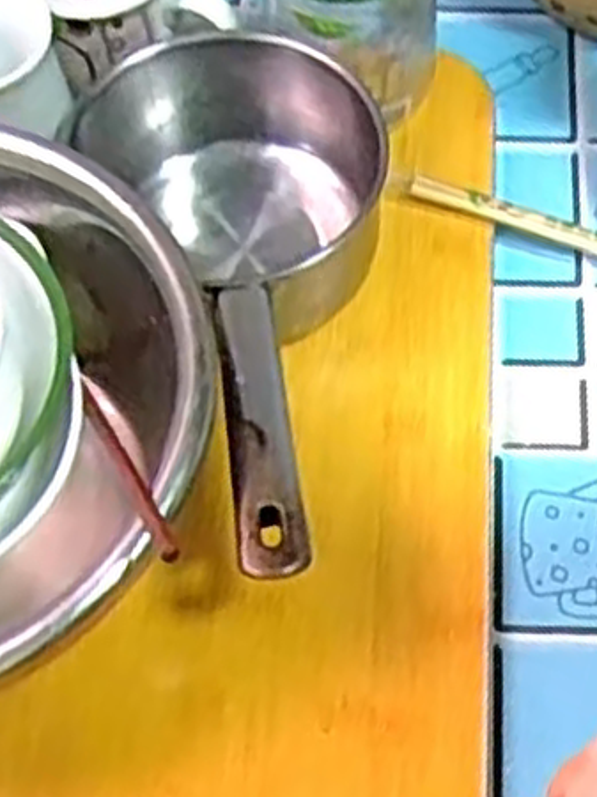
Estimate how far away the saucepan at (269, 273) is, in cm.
55.5
